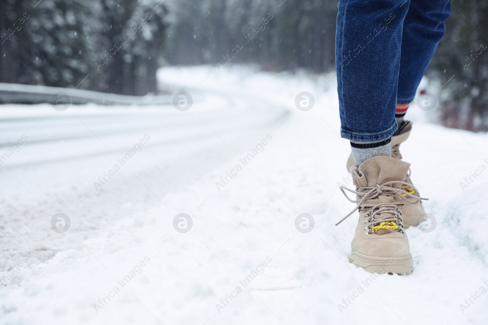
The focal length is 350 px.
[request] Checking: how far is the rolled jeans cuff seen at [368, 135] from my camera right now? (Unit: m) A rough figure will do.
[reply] 0.61
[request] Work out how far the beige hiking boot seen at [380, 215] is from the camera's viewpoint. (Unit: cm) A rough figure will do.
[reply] 62
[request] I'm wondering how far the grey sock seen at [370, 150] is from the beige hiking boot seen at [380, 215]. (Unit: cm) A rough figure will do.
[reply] 12
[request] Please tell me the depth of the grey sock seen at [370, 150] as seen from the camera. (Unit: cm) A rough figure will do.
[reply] 63
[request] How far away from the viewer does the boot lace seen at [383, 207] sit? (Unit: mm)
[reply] 623
